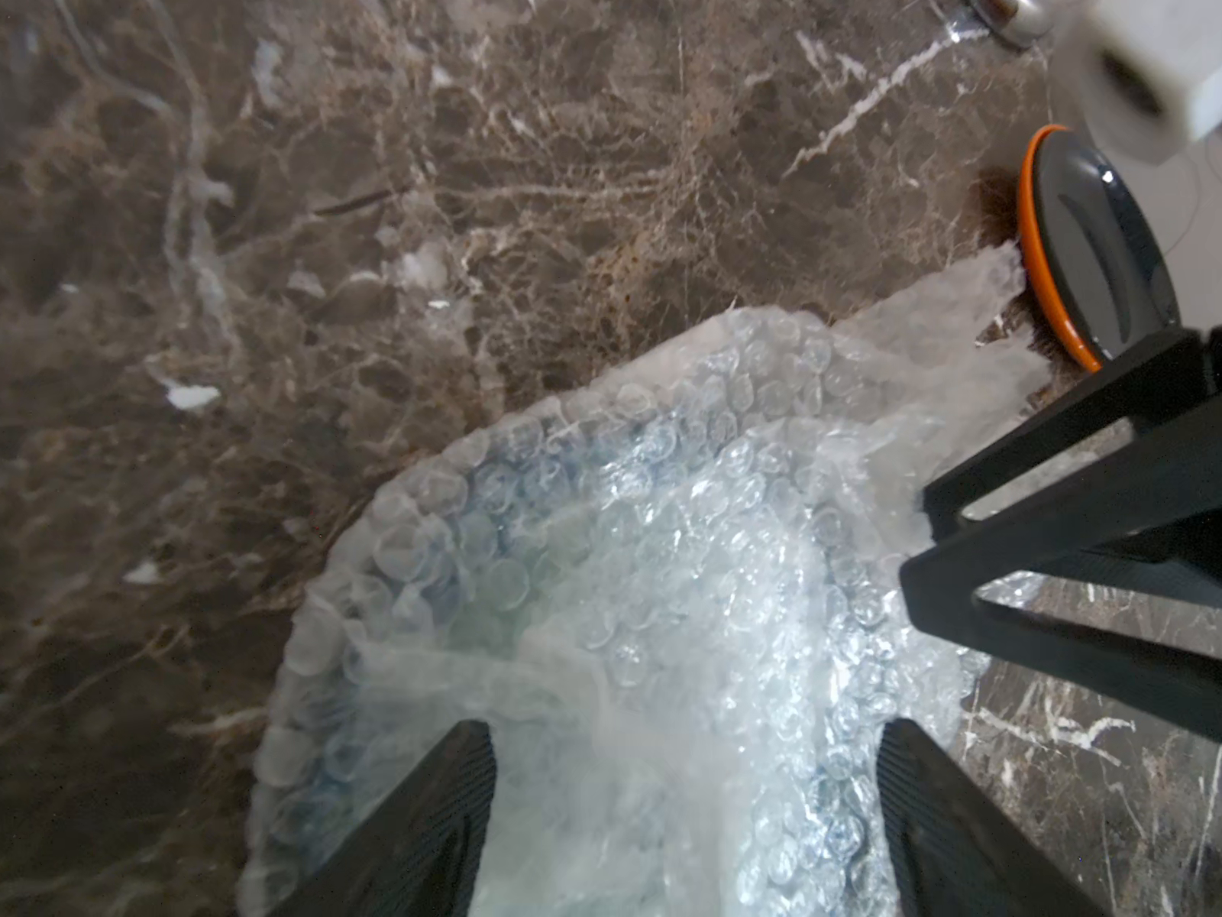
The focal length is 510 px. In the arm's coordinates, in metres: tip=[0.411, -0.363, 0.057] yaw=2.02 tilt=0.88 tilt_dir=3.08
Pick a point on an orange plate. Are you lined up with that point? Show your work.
Orange plate: pixel (1037, 265)
Where the gripper would land, going straight down: (608, 715)
Gap right in the picture ≈ 0.220 m
Gap up in the picture ≈ 0.179 m
Picture right, in the arm's axes = (cos(yaw), sin(yaw)) = (cos(2.02), sin(2.02)) = (-0.434, 0.901)
Picture up, in the arm's axes = (-sin(yaw), cos(yaw)) = (-0.901, -0.434)
Move = gap right · picture right + gap up · picture up = 0.220 · (-0.434, 0.901) + 0.179 · (-0.901, -0.434) = (-0.257, 0.121) m
Goal = tip + move = (0.411, -0.363) + (-0.257, 0.121) = (0.154, -0.242) m
Length of the move = √((-0.257)² + 0.121²) = 0.284 m
Lined up (within 0.02 m)? 0.284 ≥ 0.02, so no
